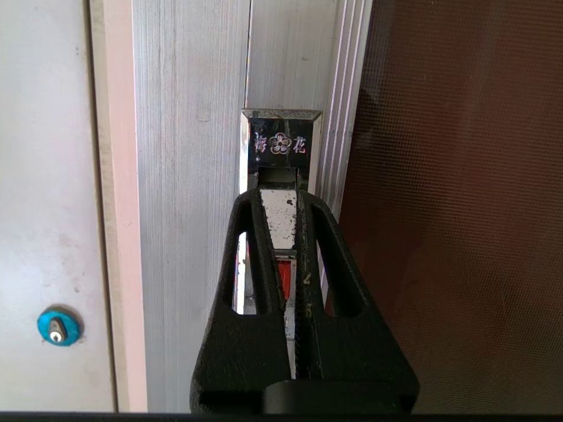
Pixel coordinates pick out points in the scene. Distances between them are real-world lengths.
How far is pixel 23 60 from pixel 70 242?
7.52 inches

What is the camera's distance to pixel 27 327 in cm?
43.6

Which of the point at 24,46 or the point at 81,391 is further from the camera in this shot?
the point at 81,391

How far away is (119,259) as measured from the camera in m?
0.404

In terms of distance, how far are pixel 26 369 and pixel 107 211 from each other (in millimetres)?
258

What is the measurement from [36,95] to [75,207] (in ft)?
0.389

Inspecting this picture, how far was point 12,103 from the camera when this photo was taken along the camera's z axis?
0.355 metres

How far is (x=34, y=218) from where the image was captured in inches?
15.50

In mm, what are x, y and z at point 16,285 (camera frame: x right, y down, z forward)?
(-315, 89, 419)

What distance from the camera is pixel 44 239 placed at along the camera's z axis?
401 millimetres

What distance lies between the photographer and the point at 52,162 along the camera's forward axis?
374mm

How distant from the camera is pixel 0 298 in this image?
1.392 feet

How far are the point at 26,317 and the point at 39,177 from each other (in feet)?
0.601

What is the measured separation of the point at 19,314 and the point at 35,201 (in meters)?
0.153

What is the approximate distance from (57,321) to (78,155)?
0.659 feet

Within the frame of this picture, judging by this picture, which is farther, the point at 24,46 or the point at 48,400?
the point at 48,400

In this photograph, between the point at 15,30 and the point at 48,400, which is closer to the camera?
the point at 15,30

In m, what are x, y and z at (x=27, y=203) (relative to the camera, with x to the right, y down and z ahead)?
(-0.279, -0.009, 0.388)

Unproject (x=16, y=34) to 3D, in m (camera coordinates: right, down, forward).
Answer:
(-0.251, -0.167, 0.333)

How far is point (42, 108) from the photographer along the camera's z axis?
35.6 cm

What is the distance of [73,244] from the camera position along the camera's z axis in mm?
403
